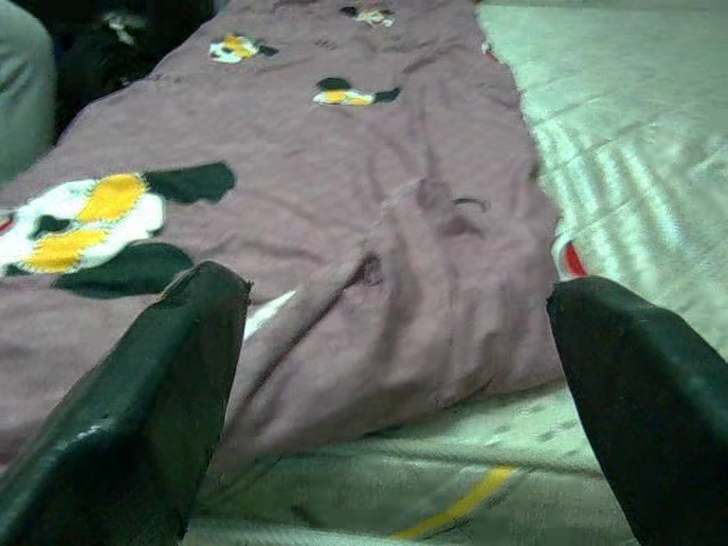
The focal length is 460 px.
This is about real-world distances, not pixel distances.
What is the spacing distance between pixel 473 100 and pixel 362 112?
6.65 inches

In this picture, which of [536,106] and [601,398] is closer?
[601,398]

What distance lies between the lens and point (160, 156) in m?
0.559

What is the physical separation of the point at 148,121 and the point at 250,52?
32.2 centimetres

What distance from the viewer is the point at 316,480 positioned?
0.945ft

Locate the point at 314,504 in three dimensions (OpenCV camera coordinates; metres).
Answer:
(-0.030, 0.149, 0.296)

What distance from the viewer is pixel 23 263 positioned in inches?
15.58

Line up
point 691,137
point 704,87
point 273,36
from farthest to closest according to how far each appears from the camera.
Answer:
point 273,36
point 704,87
point 691,137

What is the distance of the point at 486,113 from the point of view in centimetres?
64.7

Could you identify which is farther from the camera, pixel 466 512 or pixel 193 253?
pixel 193 253

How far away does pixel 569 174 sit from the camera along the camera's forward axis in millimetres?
564

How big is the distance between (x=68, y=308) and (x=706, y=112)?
870 millimetres

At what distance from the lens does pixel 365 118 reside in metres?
0.637

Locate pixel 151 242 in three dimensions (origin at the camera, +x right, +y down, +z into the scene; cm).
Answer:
(-18.3, -2.3, 40.8)

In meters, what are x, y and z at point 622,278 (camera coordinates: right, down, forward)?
(0.234, 0.008, 0.418)

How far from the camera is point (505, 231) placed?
0.355 metres

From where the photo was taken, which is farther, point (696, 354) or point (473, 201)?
point (473, 201)

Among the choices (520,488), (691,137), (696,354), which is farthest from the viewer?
(691,137)

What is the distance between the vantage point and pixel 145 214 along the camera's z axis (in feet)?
1.473

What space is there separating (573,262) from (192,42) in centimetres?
85.9

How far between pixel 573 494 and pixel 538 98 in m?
0.647

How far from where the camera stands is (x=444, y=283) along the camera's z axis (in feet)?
0.972

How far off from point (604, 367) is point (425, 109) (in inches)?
24.66
